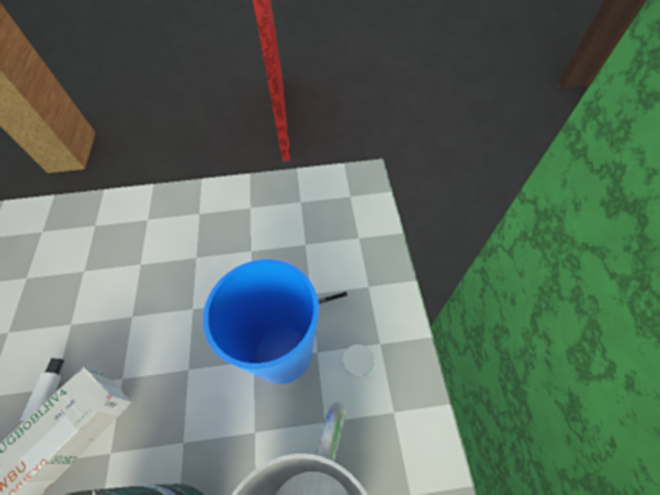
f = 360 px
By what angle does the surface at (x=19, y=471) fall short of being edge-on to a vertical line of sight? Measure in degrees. 90
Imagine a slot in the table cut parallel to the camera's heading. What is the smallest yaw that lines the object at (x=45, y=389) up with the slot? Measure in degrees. 6
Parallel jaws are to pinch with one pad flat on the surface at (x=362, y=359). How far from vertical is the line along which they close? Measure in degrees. 0
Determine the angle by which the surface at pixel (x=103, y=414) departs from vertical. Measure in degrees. 1
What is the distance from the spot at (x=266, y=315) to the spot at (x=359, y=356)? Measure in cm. 8
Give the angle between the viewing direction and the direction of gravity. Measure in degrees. 31
